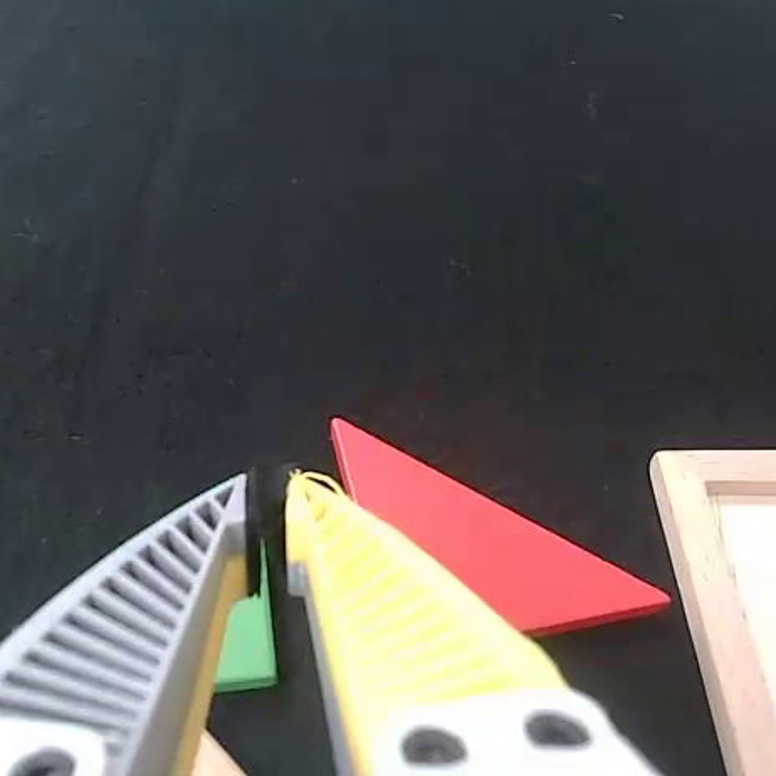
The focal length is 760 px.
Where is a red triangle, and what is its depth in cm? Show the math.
Location: (476, 534)
Edges: (340, 475), (611, 620)
Apparent size = sqrt((611 - 340)**2 + (620 - 475)**2) = 307 px
Actual size ~ 7.1 cm
Depth = focal length * actual size / apparent size = 760 * 7.1 / 307 = 17.6 cm
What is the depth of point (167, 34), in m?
0.33
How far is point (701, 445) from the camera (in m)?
0.20
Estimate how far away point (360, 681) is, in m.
0.08
